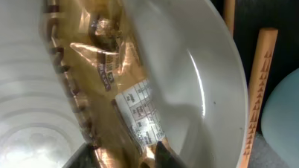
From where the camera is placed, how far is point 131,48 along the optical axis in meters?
0.08

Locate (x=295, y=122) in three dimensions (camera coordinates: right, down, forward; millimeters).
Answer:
(72, 19, 127)

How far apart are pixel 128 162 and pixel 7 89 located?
54 mm

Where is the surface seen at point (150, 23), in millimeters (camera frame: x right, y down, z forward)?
(0, -25, 99)

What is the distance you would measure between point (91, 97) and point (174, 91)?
0.05 metres

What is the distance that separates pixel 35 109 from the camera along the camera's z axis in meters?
0.10

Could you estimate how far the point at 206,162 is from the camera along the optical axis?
0.468ft

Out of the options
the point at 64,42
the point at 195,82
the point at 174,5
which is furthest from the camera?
the point at 195,82

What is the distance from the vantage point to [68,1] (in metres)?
0.07

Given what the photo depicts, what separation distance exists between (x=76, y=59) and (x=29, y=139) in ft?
0.17

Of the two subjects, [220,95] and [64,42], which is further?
[220,95]

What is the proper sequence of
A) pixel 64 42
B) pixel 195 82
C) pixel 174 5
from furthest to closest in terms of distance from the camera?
pixel 195 82, pixel 174 5, pixel 64 42

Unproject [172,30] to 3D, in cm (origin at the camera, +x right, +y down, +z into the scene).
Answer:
(1.0, -2.3, 10.4)

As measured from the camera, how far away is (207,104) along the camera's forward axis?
127 millimetres

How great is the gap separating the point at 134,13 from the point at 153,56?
0.83 inches

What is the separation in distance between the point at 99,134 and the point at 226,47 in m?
0.07

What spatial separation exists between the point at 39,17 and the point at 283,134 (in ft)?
0.43

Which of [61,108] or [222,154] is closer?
[61,108]

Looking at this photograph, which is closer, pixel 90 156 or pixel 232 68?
pixel 90 156

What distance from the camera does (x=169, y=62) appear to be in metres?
0.11

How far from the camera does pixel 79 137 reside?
0.361 feet

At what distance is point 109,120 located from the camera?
0.08 metres

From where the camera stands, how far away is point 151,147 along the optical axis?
9.4 cm
